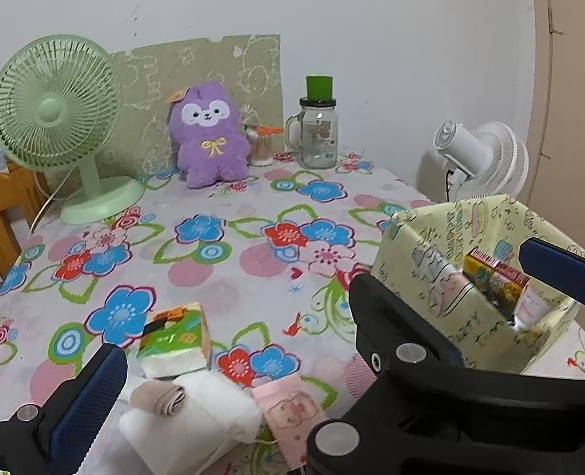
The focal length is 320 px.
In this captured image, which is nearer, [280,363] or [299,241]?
[280,363]

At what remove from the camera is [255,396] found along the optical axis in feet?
0.713

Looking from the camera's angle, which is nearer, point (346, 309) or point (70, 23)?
point (346, 309)

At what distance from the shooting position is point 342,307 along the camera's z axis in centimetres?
31.0

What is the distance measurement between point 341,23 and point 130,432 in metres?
0.830

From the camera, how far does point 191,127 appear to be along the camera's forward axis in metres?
0.541

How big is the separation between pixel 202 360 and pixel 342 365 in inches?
4.56

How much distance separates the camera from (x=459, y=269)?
0.329m

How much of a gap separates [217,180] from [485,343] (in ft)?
1.697

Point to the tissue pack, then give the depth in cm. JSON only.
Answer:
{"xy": [176, 339], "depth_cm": 22.4}

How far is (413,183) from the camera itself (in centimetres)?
94.5

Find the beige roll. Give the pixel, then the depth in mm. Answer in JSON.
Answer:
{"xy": [163, 399], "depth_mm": 182}

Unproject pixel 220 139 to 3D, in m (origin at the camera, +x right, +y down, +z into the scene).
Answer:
(-0.129, -0.181, 0.550)

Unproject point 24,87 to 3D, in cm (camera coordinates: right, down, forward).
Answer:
(-36.4, -22.3, 28.5)

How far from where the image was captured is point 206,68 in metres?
0.584

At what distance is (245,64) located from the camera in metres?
0.611

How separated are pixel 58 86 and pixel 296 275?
0.414 metres

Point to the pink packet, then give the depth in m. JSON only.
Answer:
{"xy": [289, 411], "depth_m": 0.203}

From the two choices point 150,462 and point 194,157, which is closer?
point 150,462

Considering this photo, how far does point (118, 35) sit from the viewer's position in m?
0.472
